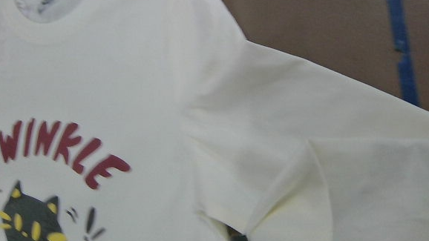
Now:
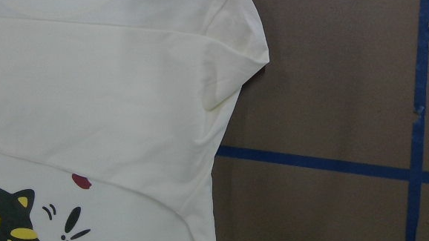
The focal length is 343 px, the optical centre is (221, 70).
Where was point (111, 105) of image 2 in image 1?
[104, 107]
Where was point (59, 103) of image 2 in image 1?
[66, 114]
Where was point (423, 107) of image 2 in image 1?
[404, 42]
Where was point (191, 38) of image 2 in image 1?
[160, 29]
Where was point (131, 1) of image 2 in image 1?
[108, 10]
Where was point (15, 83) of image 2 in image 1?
[35, 103]
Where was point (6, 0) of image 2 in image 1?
[23, 36]
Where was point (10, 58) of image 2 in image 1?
[30, 83]
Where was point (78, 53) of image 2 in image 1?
[75, 67]
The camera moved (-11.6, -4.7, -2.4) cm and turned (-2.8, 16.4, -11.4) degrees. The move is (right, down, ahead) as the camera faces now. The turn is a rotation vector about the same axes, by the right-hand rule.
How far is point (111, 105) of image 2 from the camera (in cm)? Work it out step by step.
In image 1: (104, 107)
Lens distortion: small
With the camera's turn undone = (104, 107) rotated by (2.8, -16.4, 11.4) degrees = (-25, 56)
Shift in x = -25 - 111 = -136 px
Pixels from centre = -25 - 221 = -246 px
Depth = (focal length * move right - pixels from centre * move ahead) / shift = (343 * (-11.6) - (-246) * (-2.4)) / (-136) = (-3978.8 - 590.4) / (-136) = -4569.2 / (-136) = 33.6 cm
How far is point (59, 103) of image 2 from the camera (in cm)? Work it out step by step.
In image 1: (66, 114)
Lens distortion: small
With the camera's turn undone = (66, 114) rotated by (2.8, -16.4, 11.4) degrees = (-78, 55)
Shift in x = -78 - 59 = -137 px
Pixels from centre = -78 - 221 = -299 px
Depth = (focal length * move right - pixels from centre * move ahead) / shift = (343 * (-11.6) - (-299) * (-2.4)) / (-137) = (-3978.8 - 717.6) / (-137) = -4696.4 / (-137) = 34.3 cm
